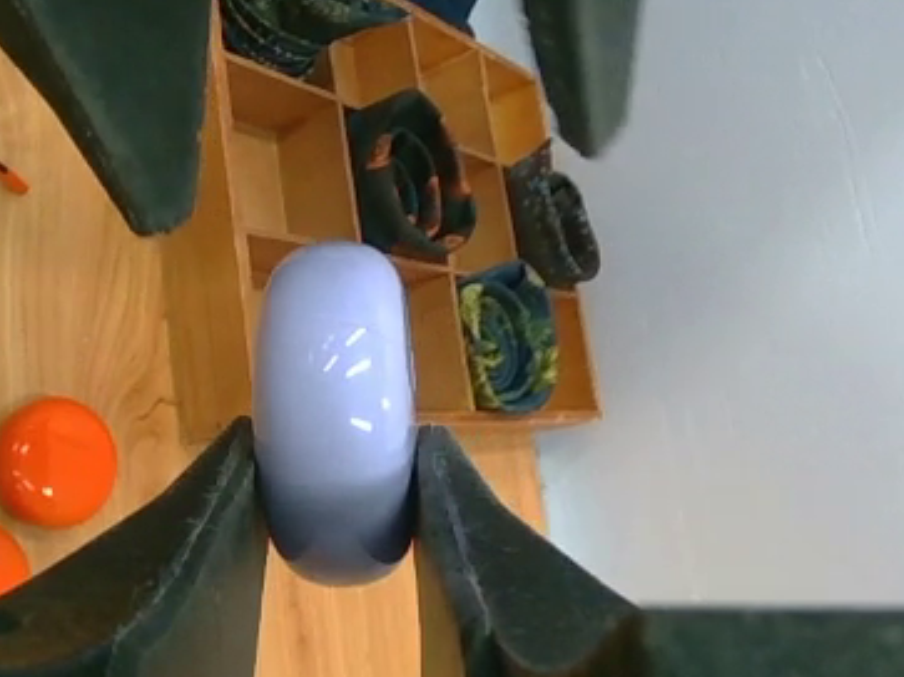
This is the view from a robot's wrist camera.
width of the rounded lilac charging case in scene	2.0 cm
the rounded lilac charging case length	4.6 cm
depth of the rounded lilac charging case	12.2 cm
